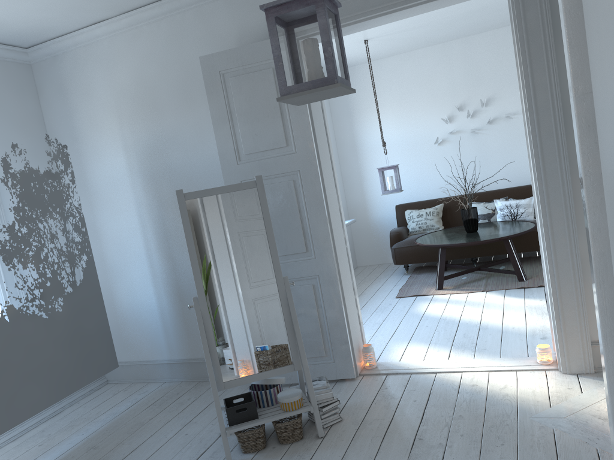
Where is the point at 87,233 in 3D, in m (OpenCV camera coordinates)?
(-1.63, -0.04, 3.95)

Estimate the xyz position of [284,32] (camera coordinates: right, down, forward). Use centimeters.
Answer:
(-8, -69, 178)

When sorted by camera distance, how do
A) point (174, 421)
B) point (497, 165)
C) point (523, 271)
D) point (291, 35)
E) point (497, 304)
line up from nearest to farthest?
point (291, 35), point (174, 421), point (497, 304), point (523, 271), point (497, 165)

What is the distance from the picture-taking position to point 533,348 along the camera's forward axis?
3667mm

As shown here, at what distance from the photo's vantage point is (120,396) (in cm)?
420

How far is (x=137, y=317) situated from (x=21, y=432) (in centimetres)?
113

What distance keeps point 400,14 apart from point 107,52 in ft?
7.28

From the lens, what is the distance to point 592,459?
7.65ft

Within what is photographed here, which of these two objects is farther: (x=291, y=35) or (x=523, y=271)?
(x=523, y=271)

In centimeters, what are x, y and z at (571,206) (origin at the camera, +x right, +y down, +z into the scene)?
(150, -19, 302)

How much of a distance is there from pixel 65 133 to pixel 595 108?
14.7 ft

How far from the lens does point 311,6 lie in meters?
1.73

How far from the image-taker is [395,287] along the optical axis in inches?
241

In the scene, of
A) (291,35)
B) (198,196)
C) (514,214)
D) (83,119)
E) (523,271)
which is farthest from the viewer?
(514,214)

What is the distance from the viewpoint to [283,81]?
1800 millimetres

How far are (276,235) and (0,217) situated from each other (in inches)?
80.5

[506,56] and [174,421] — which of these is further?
[506,56]

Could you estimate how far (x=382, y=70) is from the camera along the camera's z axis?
721 cm

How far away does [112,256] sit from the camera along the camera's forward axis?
4.36m

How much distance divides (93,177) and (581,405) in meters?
3.76

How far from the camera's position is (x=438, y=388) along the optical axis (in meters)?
3.31

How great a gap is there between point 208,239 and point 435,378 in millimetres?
1739

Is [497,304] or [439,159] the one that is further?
[439,159]
